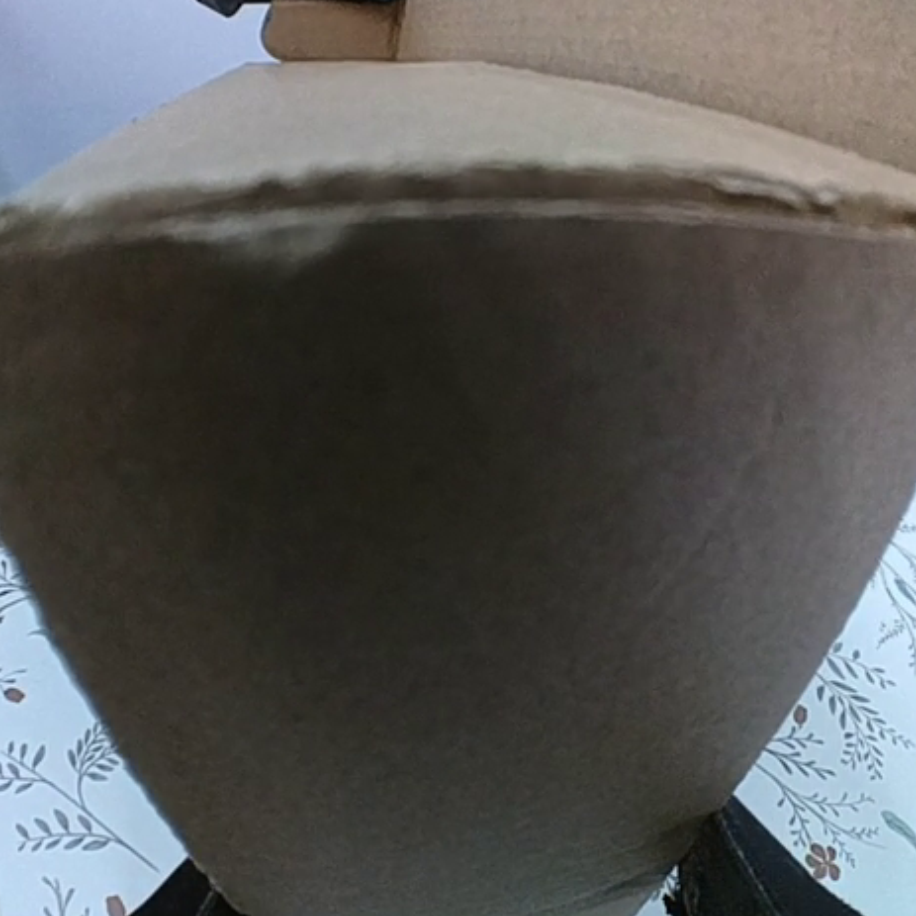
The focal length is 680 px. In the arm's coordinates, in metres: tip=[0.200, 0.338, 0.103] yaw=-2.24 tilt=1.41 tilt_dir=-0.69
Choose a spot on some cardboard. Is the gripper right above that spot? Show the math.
Cardboard: at (452, 430)
Going straight down, the gripper lands: below the image
Gap right in the image ≈ -0.011 m
Gap up in the image ≈ -0.011 m (as if seen from straight overhead; perspective puts the point's pixel above the landing spot)
Image right, in the arm's axes = (cos(yaw), sin(yaw)) = (cos(-2.24), sin(-2.24)) = (-0.620, -0.784)
Image up, in the arm's axes = (-sin(yaw), cos(yaw)) = (0.784, -0.620)
Move = gap right × image right + gap up × image up = -0.011 × (-0.620, -0.784) + (-0.011) × (0.784, -0.620) = (-0.002, 0.015) m
New position = tip + move = (0.200, 0.338) + (-0.002, 0.015) = (0.198, 0.353) m
Distance to move = √((-0.002)² + 0.015²) = 0.015 m
Lined up (within 0.02 m)? 0.015 < 0.02, so yes
